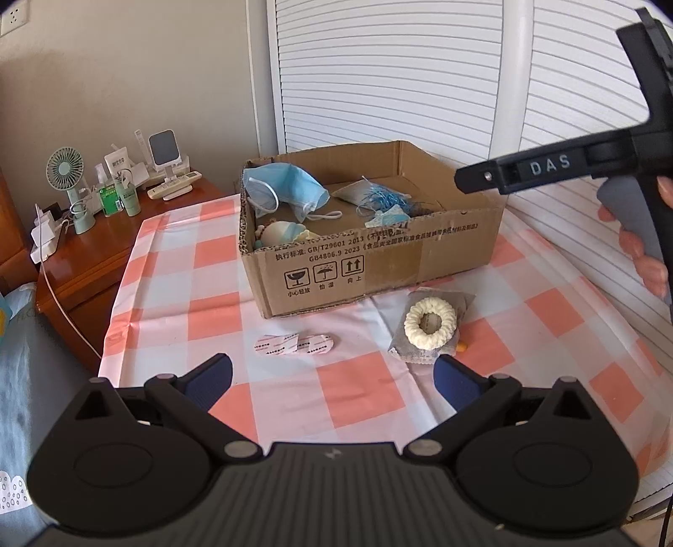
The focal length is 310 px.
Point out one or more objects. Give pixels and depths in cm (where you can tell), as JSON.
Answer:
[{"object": "white fluffy ring", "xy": [430, 322]}, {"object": "grey pouch", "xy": [446, 301], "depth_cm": 24.7}, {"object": "checked cloth", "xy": [362, 396], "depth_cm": 23.0}, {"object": "cardboard box", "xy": [379, 269], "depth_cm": 28.4}]

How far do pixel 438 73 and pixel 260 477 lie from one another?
25.54 inches

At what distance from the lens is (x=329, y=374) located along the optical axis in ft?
0.808

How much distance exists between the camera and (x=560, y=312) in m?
0.270

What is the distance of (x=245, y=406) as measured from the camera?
22.6 cm

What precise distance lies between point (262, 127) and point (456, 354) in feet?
3.266

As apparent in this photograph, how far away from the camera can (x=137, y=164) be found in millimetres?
720

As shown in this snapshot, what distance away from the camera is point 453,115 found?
1.661 ft

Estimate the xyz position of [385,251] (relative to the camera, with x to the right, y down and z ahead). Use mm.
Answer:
(47, -27, 272)

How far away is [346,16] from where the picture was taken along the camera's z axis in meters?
0.542

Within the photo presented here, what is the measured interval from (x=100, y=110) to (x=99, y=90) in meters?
0.062

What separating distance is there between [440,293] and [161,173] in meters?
0.768

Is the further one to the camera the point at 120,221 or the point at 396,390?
the point at 120,221

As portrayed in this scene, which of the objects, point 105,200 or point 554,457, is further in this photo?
point 105,200

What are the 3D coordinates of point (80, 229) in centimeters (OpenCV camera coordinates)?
(-59.8, -12.7, 56.2)

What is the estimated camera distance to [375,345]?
265 mm

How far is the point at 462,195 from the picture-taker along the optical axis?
0.344 metres

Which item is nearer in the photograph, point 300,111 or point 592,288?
point 592,288
